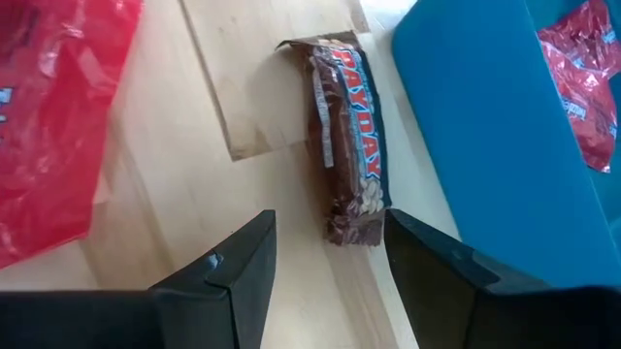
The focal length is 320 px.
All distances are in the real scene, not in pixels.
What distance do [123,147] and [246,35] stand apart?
0.223 ft

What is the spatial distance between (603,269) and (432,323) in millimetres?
75

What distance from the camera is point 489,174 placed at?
5.27 inches

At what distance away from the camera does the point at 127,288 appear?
10.6 cm

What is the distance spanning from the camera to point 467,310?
0.206 ft

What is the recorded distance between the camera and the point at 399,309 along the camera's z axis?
145mm

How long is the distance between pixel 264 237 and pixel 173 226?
50 mm

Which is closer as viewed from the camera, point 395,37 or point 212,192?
point 212,192

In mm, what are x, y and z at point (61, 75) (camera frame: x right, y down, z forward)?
(-80, -31, 101)

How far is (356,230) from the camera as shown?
130 mm

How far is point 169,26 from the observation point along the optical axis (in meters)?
0.124

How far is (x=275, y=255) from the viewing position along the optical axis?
0.325 ft

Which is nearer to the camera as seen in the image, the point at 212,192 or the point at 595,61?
the point at 212,192

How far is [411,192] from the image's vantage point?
0.516 feet

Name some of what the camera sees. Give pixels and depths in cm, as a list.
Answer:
- wooden table (262, 107): 13.4 cm
- dark brown PayDay mini bar (350, 145): 12.5 cm
- blue plastic bin (486, 126): 12.7 cm

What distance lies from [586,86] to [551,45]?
0.113 feet

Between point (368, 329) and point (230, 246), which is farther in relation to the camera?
point (368, 329)

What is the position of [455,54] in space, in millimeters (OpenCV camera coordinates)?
(59, -48, 127)
